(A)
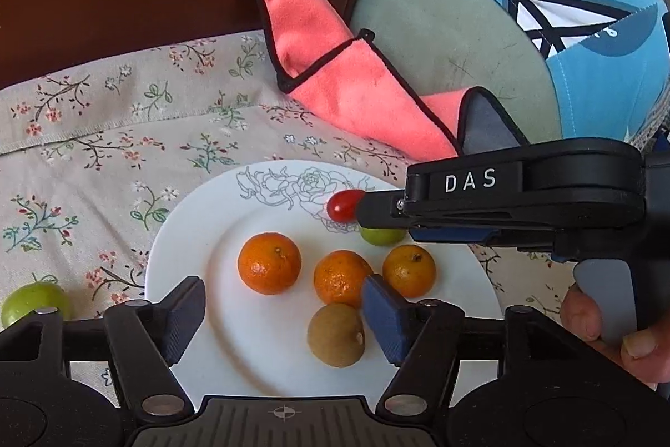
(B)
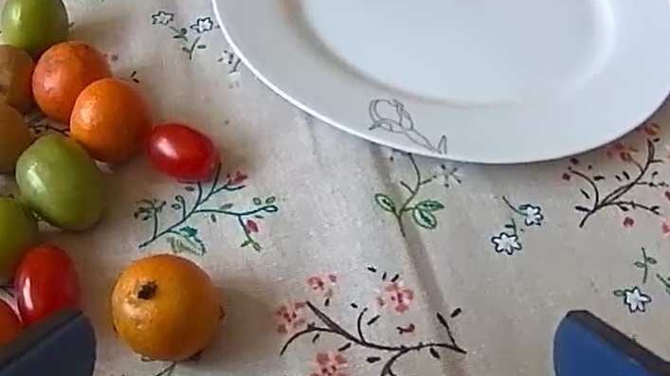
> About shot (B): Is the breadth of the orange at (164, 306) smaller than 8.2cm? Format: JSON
{"value": true}
